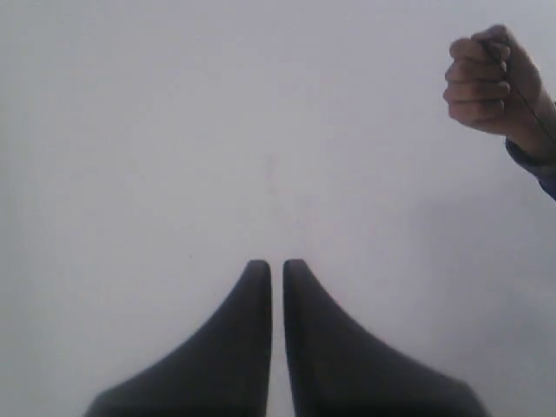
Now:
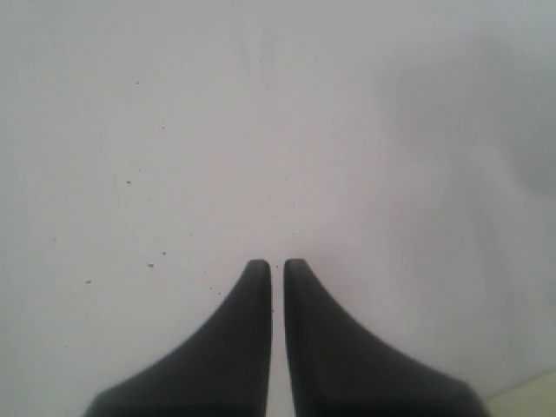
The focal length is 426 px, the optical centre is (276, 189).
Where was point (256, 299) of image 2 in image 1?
on the gripper
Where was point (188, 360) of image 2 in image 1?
on the gripper
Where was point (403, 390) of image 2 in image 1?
on the gripper
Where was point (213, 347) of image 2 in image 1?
on the gripper
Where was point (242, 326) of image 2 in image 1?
on the gripper
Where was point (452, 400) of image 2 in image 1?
on the gripper
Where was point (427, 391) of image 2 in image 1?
on the gripper
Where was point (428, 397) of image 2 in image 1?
on the gripper
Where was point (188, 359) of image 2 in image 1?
on the gripper
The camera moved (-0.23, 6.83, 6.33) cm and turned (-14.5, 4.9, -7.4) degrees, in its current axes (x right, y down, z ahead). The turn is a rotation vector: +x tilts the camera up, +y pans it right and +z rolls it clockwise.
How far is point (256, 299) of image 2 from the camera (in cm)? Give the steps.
Same point in image 1: it moves with the camera, so can't triangulate
Depth ≈ 8.7 cm
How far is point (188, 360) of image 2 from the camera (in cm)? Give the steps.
Same point in image 1: it moves with the camera, so can't triangulate
Depth ≈ 6.4 cm
